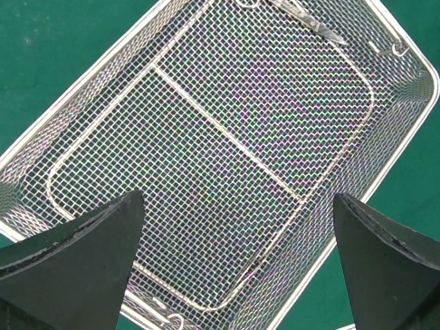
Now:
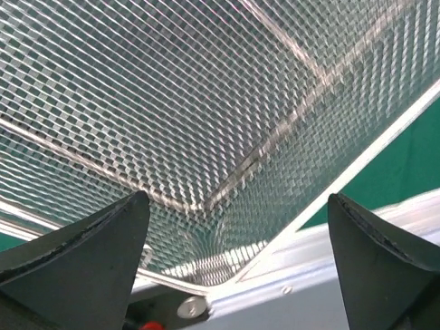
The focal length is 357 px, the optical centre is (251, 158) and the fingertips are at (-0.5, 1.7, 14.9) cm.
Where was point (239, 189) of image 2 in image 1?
[244, 291]
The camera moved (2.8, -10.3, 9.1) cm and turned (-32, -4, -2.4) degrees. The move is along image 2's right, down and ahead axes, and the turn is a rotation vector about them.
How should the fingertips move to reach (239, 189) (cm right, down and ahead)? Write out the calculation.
Match in image 1: (244, 291)
Lens distortion: small
Corrected for the turn = (244, 291) rotated by (32, 4, 2.4) degrees = (268, 85)
Shift in y = 85 − 189 = -104 px
Pixels from centre = 85 − 158 = -73 px
Depth = (focal length × move down − pixels from centre × move ahead) / shift = (357 × (-10.3) − (-73) × 9.1) / (-104) = (-3677.1 − (-664.3)) / (-104) = -3012.8 / (-104) = 29.0 cm
Right of the camera = (x − centre x) × depth / focal length = (239 − 251) × 29.0 / 357 = -1.0 cm
Down from the camera = (y − centre y) × depth / focal length = (189 − 158) × 29.0 / 357 = 2.5 cm
Offset = (right, down, depth) − fingertips = (-1.0, 2.5, 29.0) − (-0.5, 1.7, 14.9) = (-0.5, 0.8, 14.1) cm
Between the fingers? no
